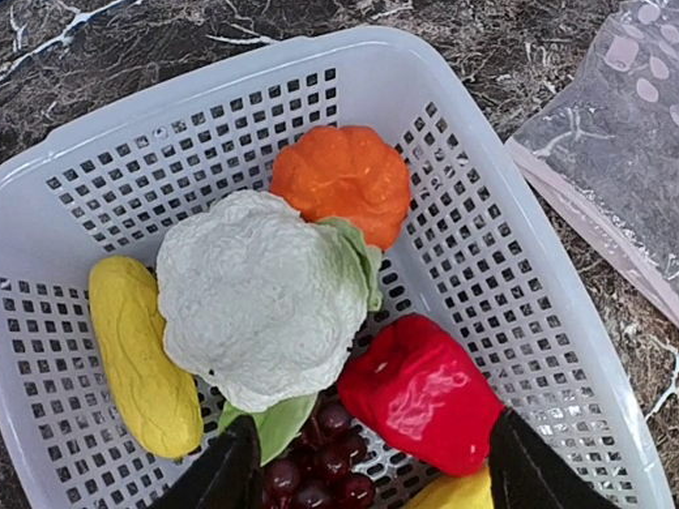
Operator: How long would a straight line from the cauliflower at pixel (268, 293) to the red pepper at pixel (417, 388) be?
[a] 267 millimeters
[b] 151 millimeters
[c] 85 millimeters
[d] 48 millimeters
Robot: c
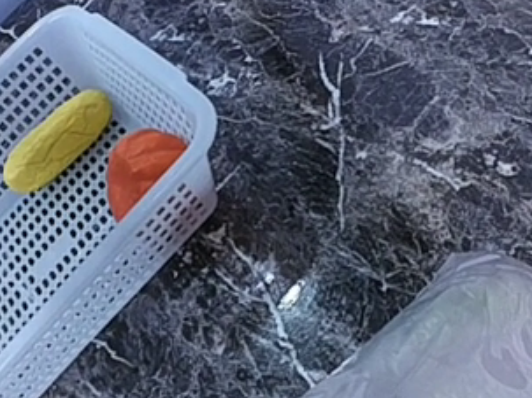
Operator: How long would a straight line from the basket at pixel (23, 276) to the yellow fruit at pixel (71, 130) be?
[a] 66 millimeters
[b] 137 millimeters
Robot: b
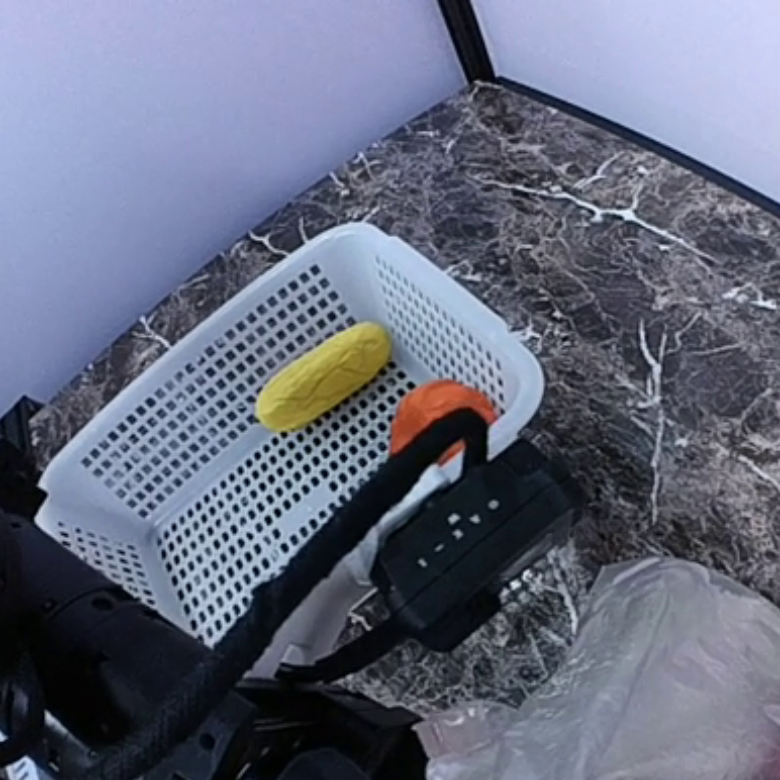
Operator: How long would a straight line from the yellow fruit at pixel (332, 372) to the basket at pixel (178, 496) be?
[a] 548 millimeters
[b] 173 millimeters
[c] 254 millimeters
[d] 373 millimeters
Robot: b
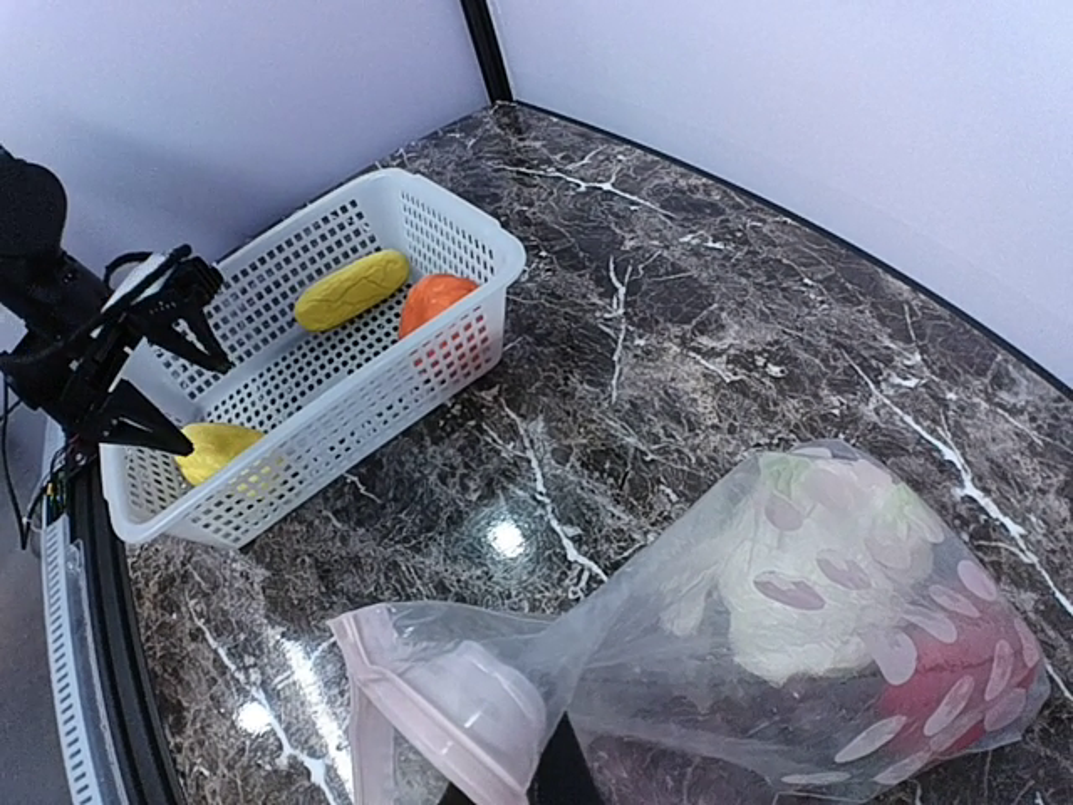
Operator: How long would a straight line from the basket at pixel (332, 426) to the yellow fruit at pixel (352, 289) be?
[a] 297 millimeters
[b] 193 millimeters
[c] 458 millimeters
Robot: b
